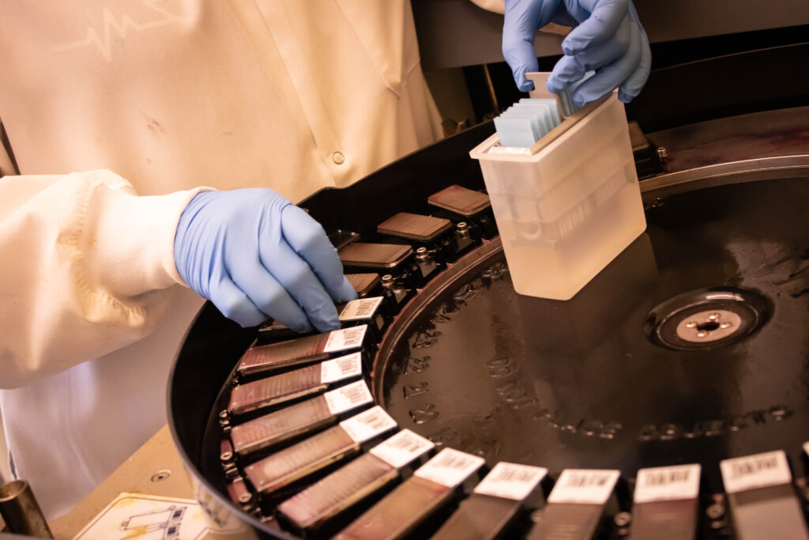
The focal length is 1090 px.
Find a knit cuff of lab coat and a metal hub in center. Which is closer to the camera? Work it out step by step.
Knit cuff of lab coat: pixel (132, 239), depth ≈ 61.0 cm
Metal hub in center: pixel (705, 318), depth ≈ 52.7 cm
Depths: 52.7 < 61.0
Closer: metal hub in center
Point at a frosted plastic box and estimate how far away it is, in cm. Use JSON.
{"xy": [566, 201], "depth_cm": 55.3}
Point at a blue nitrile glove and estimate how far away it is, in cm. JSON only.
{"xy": [260, 259], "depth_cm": 58.7}
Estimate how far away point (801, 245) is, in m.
0.548
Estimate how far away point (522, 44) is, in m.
0.647
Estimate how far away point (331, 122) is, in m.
0.749
